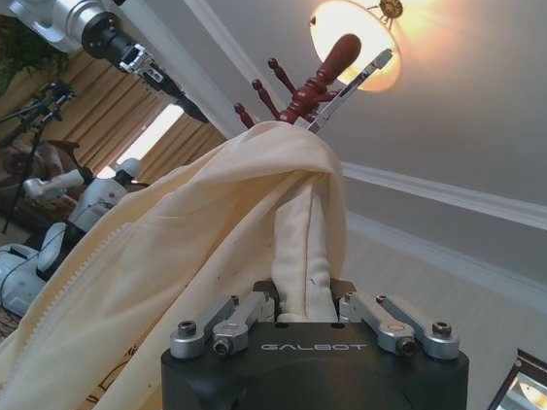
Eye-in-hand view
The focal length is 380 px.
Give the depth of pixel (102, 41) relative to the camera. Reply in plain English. The range from the camera to pixel (102, 41) is 0.52 m.
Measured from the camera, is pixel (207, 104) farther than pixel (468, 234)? yes
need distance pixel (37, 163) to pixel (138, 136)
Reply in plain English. In the real scene, pixel (37, 163) and pixel (138, 136) are separated by 1.56 m, point to point.
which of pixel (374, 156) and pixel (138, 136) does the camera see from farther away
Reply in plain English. Of pixel (374, 156) and pixel (138, 136), the more distant from the viewpoint is pixel (138, 136).
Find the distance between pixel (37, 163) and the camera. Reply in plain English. The camera sees pixel (37, 163) at a depth of 3.44 m.
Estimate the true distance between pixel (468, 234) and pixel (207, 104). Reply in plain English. Going straight from pixel (468, 234) to pixel (207, 104) covers 3.19 m.
